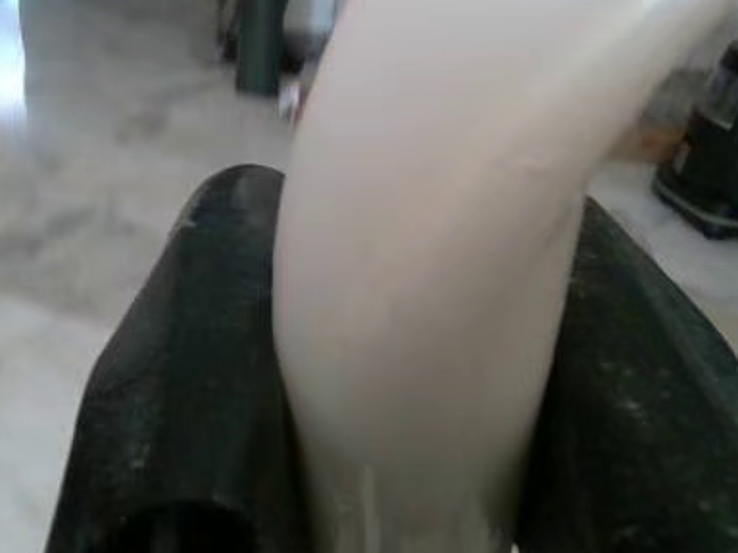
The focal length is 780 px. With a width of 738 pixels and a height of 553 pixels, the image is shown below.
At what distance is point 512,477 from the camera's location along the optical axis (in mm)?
66

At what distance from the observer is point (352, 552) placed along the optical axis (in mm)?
65

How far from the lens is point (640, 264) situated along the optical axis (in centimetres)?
7.1

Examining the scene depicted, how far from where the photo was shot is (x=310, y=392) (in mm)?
59

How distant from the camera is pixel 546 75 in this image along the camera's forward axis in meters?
0.066

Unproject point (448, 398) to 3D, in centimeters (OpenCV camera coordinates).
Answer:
(0.6, 0.9, 5.8)

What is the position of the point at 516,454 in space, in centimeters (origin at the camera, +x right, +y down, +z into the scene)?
(1.1, 1.4, 6.5)

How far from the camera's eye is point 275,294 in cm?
6.2

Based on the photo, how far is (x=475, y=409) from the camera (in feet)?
0.196

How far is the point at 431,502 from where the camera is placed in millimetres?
63

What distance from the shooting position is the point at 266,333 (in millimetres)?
61
